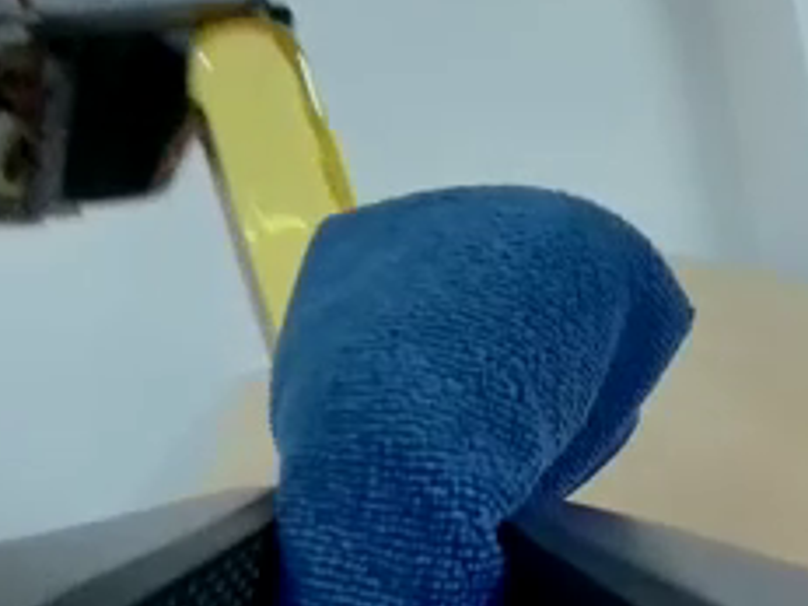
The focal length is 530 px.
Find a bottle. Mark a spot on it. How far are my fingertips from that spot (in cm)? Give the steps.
Where the fingertips would meet: pixel (357, 483), depth: about 10.7 cm
Bottle: pixel (260, 148), depth: about 16.8 cm
Ahead = object depth - fingertip depth = 16.8 - 10.7 = 6.1 cm
Right of the fingertips: about -3.5 cm
Down from the fingertips: about -8.1 cm
Straight-line distance = sqrt(ahead^2 + right^2 + down^2) = sqrt(6.1^2 + (-3.5)^2 + (-8.1)^2) = 10.7 cm
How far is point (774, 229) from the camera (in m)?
1.126
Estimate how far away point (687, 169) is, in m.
1.165
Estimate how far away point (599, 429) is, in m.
0.111
